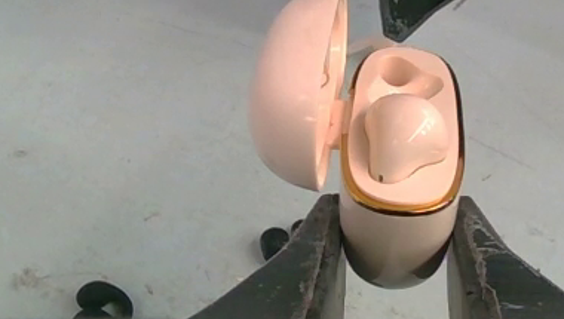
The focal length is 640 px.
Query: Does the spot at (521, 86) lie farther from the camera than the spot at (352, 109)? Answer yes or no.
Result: Yes.
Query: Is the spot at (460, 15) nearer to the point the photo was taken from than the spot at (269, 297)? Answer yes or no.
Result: No.
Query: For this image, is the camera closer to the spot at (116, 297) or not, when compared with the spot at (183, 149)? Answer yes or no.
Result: Yes.
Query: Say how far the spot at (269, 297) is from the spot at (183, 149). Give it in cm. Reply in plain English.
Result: Just about 25.5 centimeters.
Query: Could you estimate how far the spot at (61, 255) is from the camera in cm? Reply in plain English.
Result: The spot at (61, 255) sits about 30.8 centimeters away.
